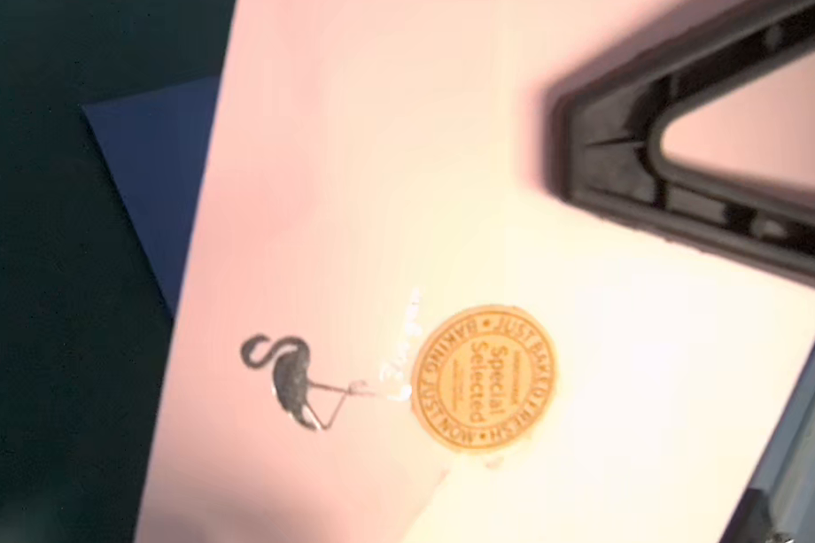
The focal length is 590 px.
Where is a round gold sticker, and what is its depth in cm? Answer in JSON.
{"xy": [486, 355], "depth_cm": 10.3}
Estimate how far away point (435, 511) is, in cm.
11.2
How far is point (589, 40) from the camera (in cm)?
8.7
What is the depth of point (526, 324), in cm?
10.2
